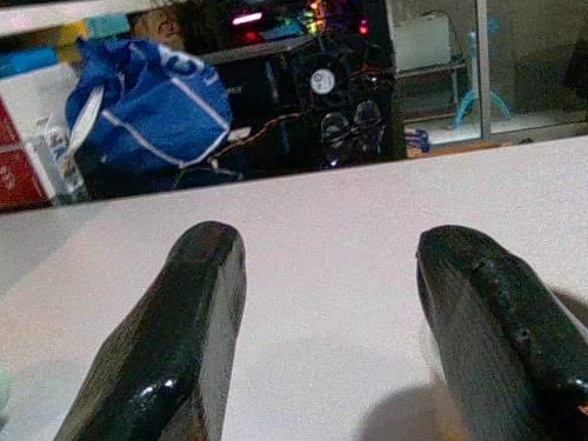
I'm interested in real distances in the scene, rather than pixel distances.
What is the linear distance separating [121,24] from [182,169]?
0.352 metres

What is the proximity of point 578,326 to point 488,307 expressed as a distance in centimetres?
1.1

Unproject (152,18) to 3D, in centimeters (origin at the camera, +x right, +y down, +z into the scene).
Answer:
(-33.0, -47.1, 109.5)

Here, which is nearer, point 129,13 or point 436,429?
point 436,429

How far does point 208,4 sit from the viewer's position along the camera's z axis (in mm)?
1087

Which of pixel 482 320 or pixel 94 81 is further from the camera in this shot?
pixel 94 81

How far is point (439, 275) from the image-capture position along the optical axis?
9.1 centimetres

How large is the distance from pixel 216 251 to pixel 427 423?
0.696ft

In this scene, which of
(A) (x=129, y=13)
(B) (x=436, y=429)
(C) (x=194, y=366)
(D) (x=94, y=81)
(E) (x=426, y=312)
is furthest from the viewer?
(A) (x=129, y=13)

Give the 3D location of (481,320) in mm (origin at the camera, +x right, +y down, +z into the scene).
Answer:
(28, 15, 71)

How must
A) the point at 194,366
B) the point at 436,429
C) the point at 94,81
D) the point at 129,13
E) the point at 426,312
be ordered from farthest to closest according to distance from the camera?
the point at 129,13, the point at 94,81, the point at 436,429, the point at 426,312, the point at 194,366

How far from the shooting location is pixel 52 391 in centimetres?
34.5

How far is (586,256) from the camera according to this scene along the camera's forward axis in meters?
0.341

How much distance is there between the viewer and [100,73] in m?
0.769

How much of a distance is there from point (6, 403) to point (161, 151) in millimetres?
508

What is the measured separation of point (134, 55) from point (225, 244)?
77.0cm

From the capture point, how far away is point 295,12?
108.8 centimetres

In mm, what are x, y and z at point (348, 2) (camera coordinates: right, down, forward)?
(123, -489, 1056)

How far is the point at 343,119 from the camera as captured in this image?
2.489ft

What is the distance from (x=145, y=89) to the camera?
77.7 cm

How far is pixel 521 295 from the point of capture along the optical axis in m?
0.069

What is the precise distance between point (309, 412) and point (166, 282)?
22.5 centimetres

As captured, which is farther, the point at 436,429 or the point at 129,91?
the point at 129,91
